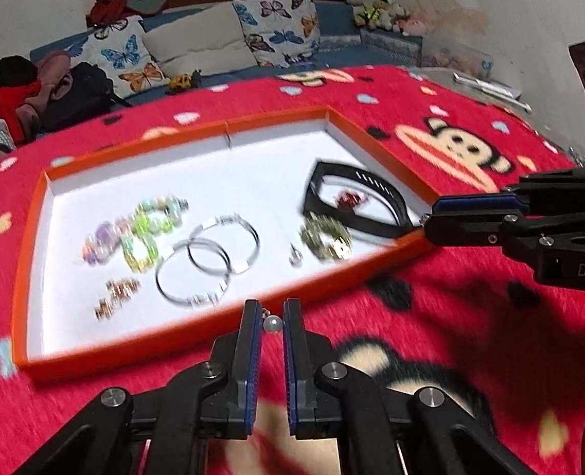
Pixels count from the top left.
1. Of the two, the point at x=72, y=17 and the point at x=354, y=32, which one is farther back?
The point at x=354, y=32 is the farther one.
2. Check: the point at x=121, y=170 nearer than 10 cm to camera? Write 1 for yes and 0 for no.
0
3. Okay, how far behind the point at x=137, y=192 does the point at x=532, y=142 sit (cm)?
14.7 cm.
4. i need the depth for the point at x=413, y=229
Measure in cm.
That's 21.0 cm.
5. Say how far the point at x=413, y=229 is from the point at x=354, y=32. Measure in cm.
Around 240.0 cm.
